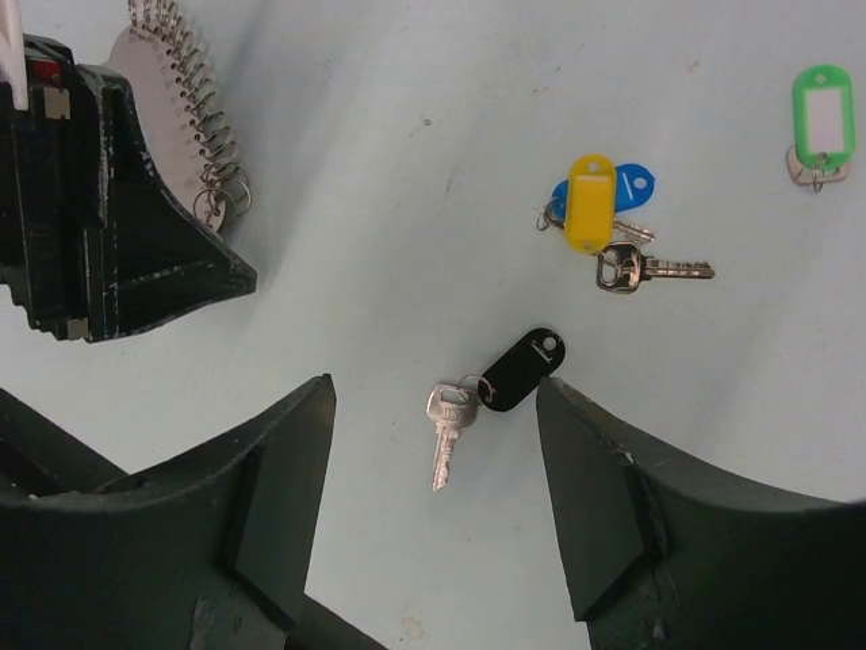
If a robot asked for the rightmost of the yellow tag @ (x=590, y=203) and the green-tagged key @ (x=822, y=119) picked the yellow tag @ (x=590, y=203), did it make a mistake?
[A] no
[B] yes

B

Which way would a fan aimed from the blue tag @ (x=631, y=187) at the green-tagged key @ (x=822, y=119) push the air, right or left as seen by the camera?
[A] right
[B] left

A

